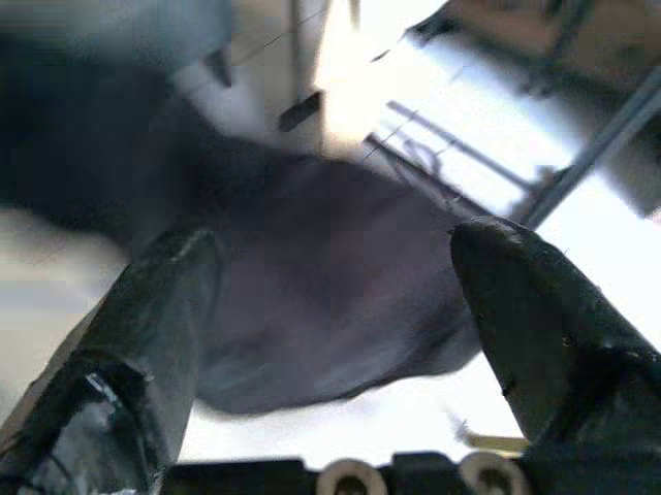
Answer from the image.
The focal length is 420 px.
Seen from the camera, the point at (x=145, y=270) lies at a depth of 71 millimetres.
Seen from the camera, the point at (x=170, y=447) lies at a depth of 70 millimetres.
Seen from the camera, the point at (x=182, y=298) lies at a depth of 72 millimetres.
